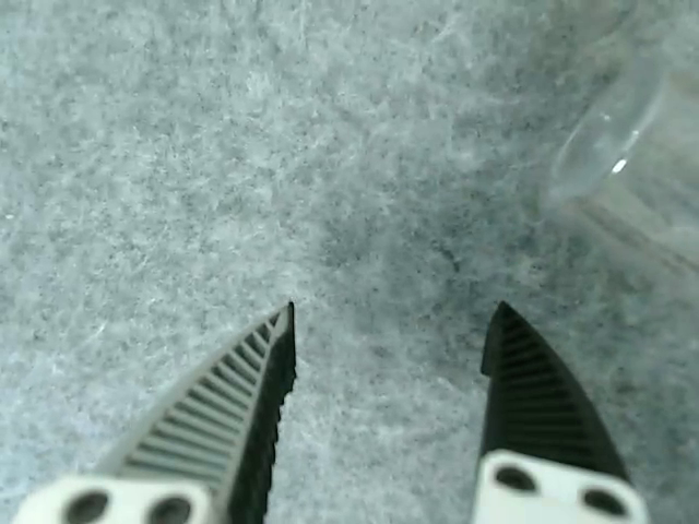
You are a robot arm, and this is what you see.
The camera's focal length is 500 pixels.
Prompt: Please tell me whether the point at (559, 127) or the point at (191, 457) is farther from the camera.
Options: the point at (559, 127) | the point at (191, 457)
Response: the point at (559, 127)

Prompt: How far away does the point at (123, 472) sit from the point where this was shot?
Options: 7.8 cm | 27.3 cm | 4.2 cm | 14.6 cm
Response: 7.8 cm

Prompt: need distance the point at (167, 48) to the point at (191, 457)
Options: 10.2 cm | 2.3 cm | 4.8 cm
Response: 10.2 cm

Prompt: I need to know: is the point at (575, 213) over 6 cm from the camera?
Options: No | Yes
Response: Yes

